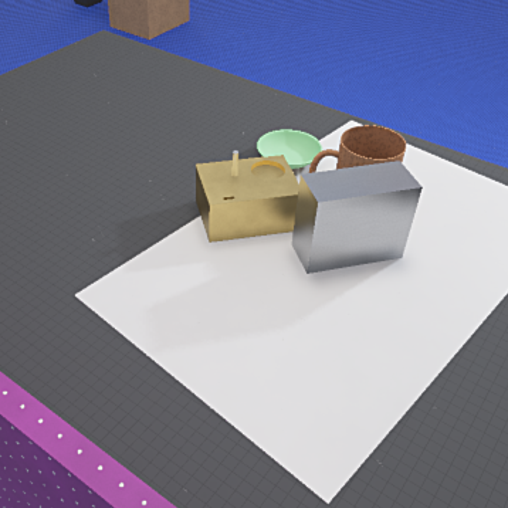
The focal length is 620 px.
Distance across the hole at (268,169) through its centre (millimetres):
49
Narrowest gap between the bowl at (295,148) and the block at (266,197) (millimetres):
38
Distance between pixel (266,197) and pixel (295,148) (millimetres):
239
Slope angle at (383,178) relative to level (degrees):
0
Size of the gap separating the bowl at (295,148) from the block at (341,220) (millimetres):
151
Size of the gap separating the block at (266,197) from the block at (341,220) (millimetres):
25
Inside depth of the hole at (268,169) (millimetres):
7
